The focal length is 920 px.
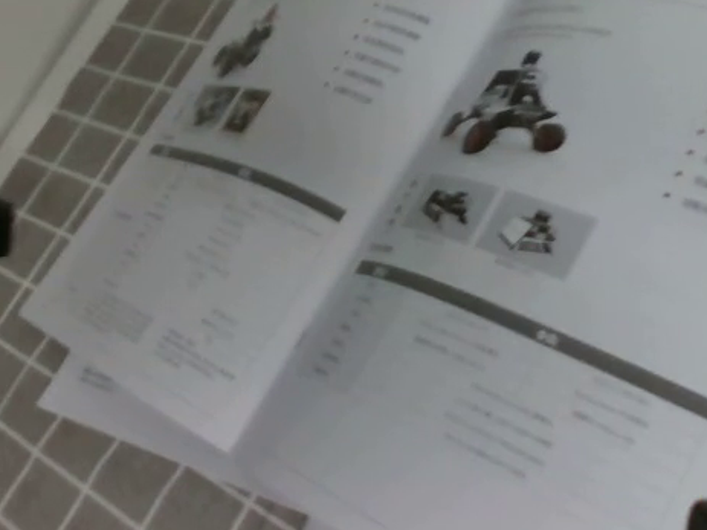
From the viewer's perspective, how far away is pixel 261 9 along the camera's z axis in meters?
0.576

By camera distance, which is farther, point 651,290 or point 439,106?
point 439,106

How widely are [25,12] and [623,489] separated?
0.610m

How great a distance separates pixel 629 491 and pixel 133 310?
0.283m

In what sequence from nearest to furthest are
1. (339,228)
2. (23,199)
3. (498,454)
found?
1. (498,454)
2. (339,228)
3. (23,199)

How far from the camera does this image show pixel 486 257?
1.272 ft

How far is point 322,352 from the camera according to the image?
412 millimetres

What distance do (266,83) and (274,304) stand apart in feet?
0.488

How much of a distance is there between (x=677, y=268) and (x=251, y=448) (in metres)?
0.192

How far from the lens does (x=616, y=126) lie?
39.0cm

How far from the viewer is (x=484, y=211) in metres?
0.401

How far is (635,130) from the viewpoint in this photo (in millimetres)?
385

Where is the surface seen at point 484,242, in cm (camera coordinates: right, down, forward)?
(5.6, -1.0, 39.2)

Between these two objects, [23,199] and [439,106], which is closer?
[439,106]

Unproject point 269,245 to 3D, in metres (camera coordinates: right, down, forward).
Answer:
(-0.042, -0.010, 0.465)

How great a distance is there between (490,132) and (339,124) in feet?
0.294

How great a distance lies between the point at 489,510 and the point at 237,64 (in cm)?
32.9

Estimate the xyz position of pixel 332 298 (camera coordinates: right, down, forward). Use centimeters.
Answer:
(-1.0, 1.6, 42.9)

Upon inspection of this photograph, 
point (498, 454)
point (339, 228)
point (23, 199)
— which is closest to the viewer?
point (498, 454)

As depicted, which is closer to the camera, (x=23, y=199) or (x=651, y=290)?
(x=651, y=290)

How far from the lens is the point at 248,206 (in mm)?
487

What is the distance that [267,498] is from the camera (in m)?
0.406

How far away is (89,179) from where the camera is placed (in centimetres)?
59.6
